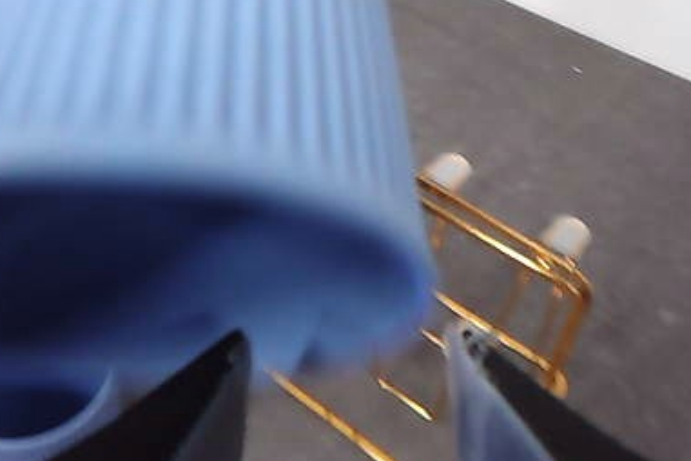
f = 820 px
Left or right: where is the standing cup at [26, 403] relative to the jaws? left
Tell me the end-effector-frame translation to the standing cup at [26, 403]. 19.2 centimeters left, 20.9 centimeters down, 27.8 centimeters forward
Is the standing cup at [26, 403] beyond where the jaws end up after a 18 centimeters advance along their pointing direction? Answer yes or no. yes
